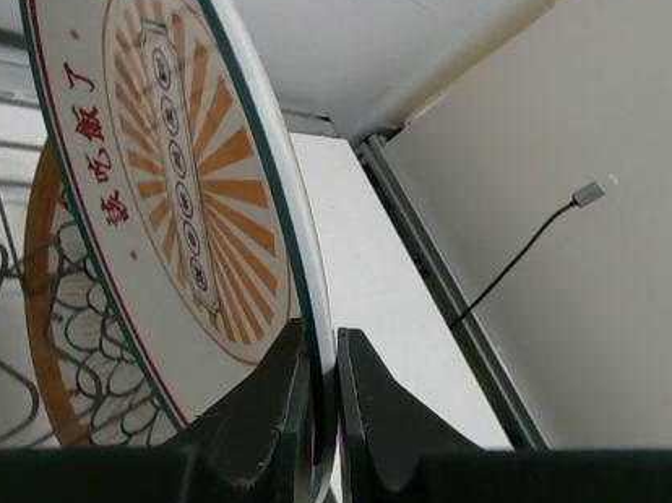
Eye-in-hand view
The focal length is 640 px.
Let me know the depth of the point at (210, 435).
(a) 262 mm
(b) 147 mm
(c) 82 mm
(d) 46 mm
c
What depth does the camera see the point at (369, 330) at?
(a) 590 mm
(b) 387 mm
a
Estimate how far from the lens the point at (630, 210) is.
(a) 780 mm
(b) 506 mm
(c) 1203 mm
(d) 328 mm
a
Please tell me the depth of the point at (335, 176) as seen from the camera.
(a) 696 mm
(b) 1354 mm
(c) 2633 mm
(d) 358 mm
a
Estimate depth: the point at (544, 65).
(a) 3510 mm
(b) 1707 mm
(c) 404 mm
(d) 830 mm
d
